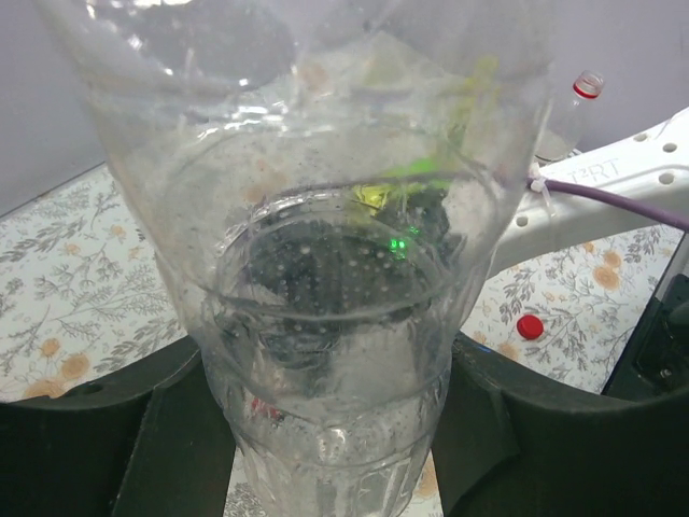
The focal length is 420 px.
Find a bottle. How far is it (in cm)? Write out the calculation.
Position in the image: (565, 126)
Edge pixels: (552, 111), (585, 126)
Span in the image = sqrt((585 - 552)^2 + (126 - 111)^2) = 36 px
Actual span: about 4.6 cm
Distance from the camera = focal length * actual span / span in the image = 420 * 4.6 / 36 = 53.7 cm
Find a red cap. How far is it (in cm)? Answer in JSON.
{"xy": [530, 325], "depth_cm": 54.8}
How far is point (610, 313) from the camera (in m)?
0.585
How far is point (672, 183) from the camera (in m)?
0.253
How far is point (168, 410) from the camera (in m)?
0.081
